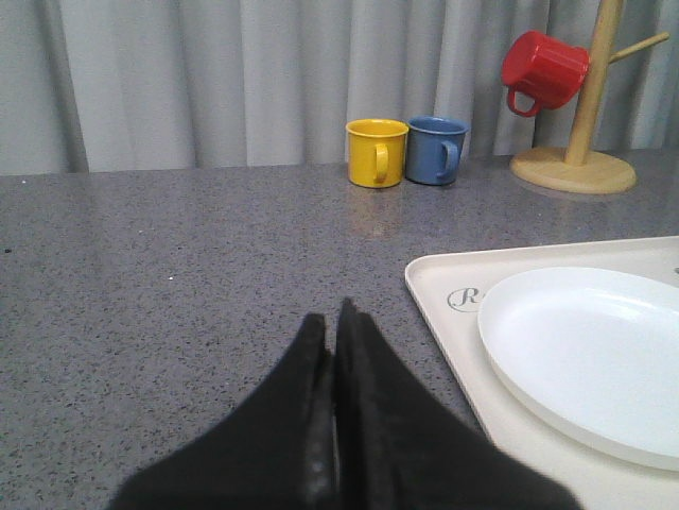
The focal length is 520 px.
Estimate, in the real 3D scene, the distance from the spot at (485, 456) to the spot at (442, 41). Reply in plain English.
The 3D distance between the spot at (485, 456) and the spot at (442, 41) comes to 685 millimeters.
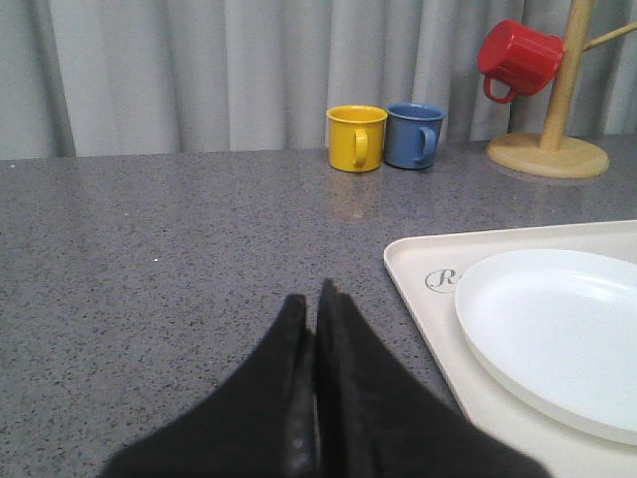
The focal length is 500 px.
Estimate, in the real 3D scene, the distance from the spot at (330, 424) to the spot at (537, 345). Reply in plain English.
The 3D distance between the spot at (330, 424) and the spot at (537, 345) comes to 298 millimeters.
